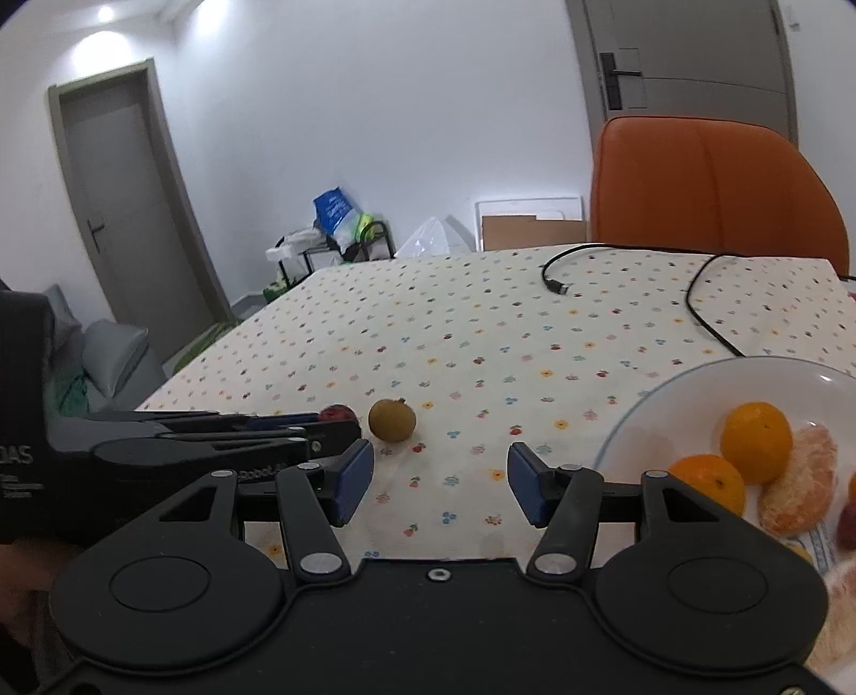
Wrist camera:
For the green-brown round fruit near (390, 418), the width is 3 centimeters.
In terms of distance to the camera, between the small orange fruit near (709, 473) and the green-brown round fruit near (390, 418) the larger belongs to the green-brown round fruit.
